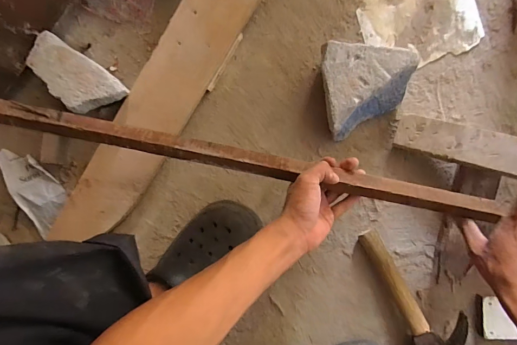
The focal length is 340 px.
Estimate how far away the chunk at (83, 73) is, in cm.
53.0
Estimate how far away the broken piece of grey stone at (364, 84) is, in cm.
50.1
